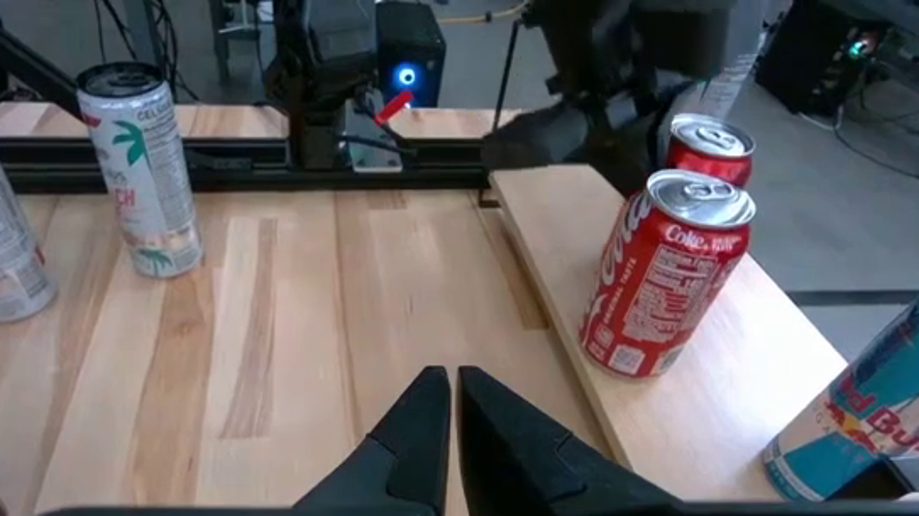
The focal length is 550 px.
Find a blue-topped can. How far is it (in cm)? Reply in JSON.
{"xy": [880, 413], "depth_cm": 24.7}
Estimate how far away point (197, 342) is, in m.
0.405
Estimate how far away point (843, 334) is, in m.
1.722
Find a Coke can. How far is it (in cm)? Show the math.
Location: (711, 146)
Endpoints: (671, 136), (750, 159)
Size in the image = sqrt((750 - 671)**2 + (159 - 136)**2) = 82 px
Physical size ~ 5.0 cm
Depth = focal length * physical size / size in the image = 550 * 5.0 / 82 = 33.5 cm
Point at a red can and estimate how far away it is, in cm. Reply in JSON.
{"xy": [677, 242], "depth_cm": 28.1}
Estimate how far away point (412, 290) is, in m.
0.467
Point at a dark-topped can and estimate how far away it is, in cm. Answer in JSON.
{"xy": [126, 93], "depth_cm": 35.0}
